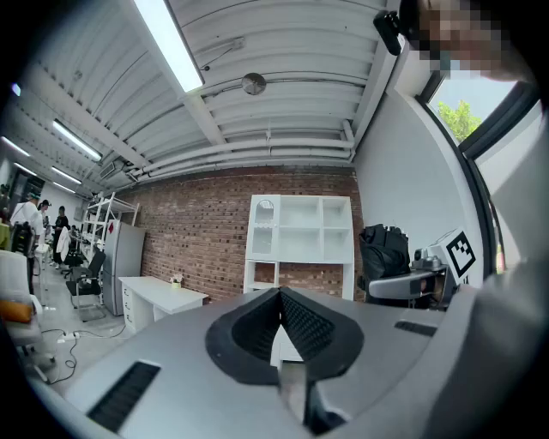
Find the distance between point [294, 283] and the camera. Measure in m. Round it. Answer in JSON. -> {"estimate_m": 1.31}
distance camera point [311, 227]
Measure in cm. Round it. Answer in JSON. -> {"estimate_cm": 115}
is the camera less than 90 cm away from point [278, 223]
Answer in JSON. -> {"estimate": false}
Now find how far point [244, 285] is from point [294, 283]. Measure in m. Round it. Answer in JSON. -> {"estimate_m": 0.55}
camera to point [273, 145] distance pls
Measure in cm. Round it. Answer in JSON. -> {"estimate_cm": 133}
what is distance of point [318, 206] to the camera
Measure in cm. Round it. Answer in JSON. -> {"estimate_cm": 124}
